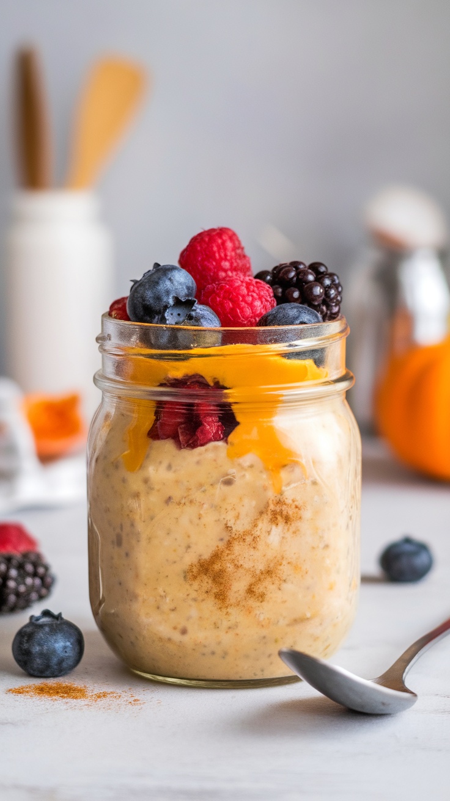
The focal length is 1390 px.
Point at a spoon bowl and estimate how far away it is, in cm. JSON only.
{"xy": [348, 685], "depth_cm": 36.5}
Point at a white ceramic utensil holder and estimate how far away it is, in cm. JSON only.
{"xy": [56, 290], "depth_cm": 77.1}
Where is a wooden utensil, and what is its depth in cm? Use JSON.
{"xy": [32, 123], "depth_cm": 76.9}
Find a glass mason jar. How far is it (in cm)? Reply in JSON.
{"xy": [223, 500], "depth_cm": 37.9}
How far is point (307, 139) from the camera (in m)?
0.808
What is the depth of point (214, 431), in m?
0.379
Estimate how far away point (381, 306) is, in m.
0.774
